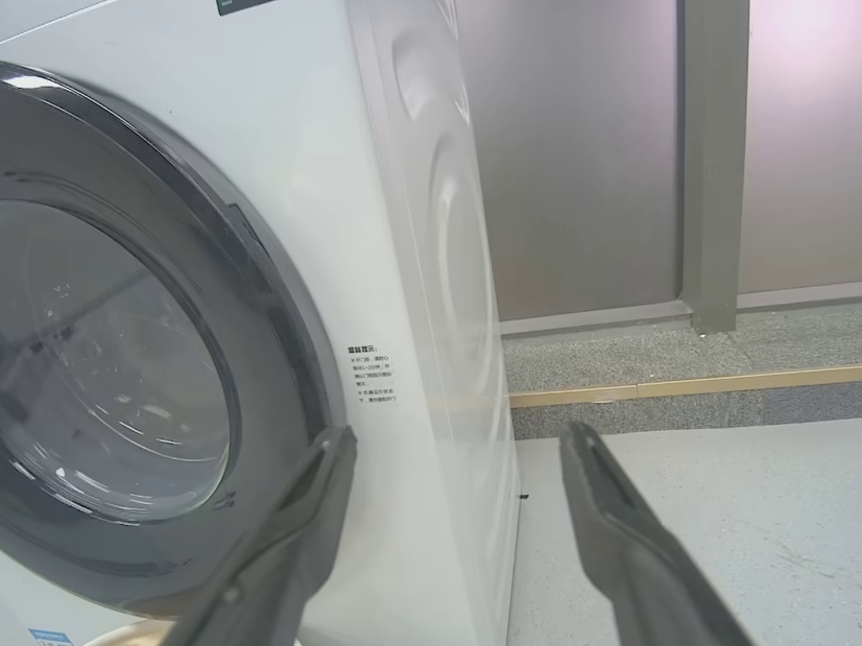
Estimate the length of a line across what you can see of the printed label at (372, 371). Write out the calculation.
Physical size ≈ 4.8 cm
Edge pixels: (369, 344), (376, 403)
Size in the image = √((376 - 369)² + (403 - 344)²) = 59 px
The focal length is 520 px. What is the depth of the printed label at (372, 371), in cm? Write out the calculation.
Distance from the camera = focal length × physical size / size in the image = 520 × 4.8 / 59 = 42.3 cm
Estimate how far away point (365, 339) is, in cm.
38.6
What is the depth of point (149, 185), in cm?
32.3
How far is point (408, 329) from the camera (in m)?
0.380
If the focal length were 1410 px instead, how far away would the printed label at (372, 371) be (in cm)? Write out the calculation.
Distance from the camera = focal length × physical size / size in the image = 1410 × 4.8 / 59 = 114.7 cm
